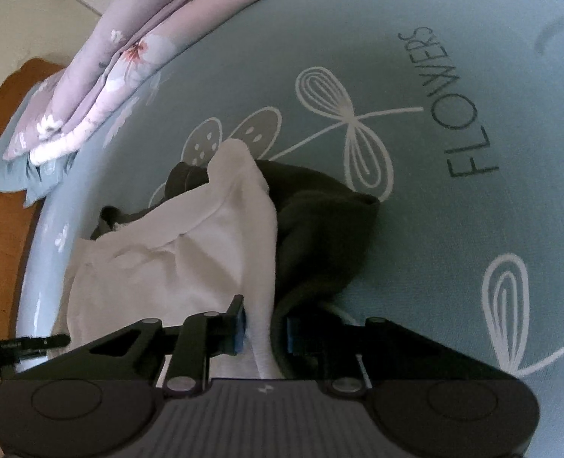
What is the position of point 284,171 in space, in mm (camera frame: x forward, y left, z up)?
(167, -2, 35)

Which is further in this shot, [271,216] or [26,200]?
[26,200]

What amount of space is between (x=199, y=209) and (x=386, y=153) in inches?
5.16

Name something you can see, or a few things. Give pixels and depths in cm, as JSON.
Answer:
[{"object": "dark garment", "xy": [324, 235], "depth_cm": 12.8}, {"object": "white garment", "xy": [170, 258], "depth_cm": 19.8}, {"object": "word FLOWERS", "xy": [449, 103], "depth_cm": 13.6}]

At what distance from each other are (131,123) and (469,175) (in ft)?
1.788

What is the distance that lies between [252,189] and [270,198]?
1.2cm

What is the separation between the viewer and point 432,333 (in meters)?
0.107

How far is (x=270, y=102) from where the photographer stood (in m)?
0.228

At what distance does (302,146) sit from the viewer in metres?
0.189

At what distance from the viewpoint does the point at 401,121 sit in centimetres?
15.1

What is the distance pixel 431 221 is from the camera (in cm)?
12.4

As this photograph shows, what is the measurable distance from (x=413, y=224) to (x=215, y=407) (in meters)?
0.120

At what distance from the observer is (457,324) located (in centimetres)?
10.2

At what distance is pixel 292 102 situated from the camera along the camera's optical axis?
212 mm

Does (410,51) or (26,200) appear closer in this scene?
(410,51)

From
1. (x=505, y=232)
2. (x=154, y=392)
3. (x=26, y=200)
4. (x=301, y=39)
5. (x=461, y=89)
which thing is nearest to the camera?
(x=154, y=392)

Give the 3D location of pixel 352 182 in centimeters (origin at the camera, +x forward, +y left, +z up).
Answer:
(15.7, -4.1, 2.7)

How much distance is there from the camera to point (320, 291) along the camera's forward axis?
0.402ft
